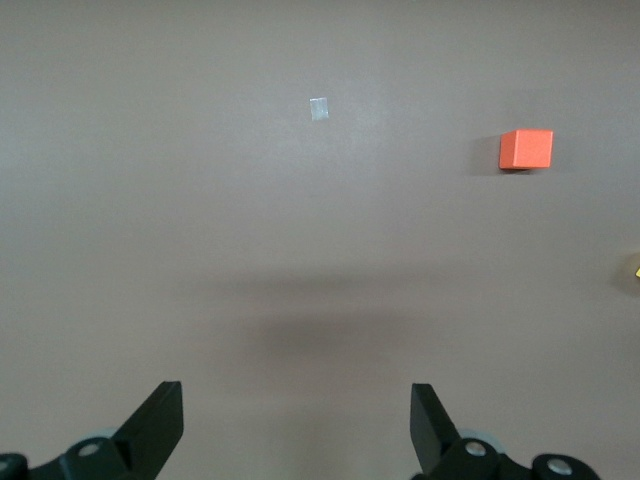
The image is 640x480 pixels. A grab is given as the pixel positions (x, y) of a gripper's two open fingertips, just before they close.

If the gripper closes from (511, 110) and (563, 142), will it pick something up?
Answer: No

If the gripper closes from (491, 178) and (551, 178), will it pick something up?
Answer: No

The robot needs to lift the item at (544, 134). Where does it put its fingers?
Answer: [[517, 124], [519, 176]]

